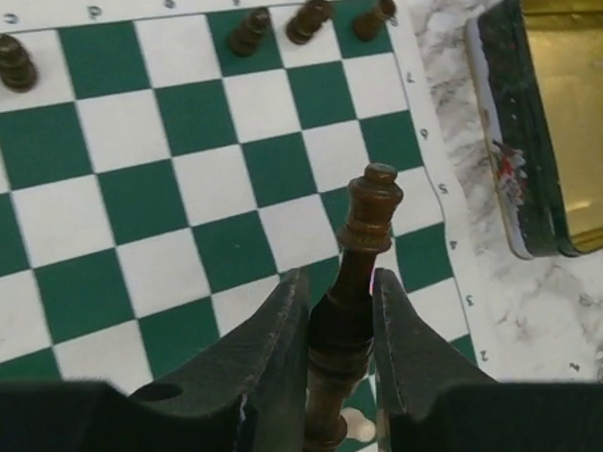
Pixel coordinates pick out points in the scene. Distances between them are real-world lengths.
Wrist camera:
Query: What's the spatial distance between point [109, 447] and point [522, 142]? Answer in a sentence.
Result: The vector from point [109, 447] to point [522, 142] has a length of 13.6 inches.
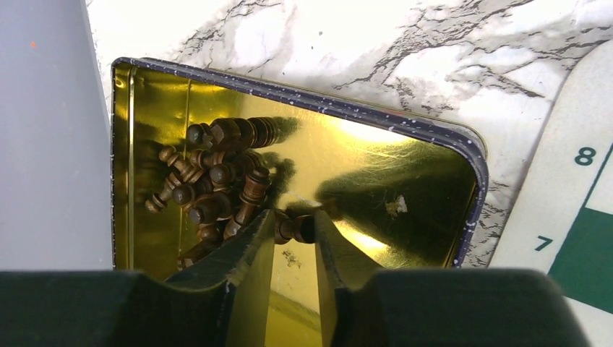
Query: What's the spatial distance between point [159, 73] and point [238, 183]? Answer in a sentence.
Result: The vector from point [159, 73] to point [238, 183] has a length of 2.8 inches.
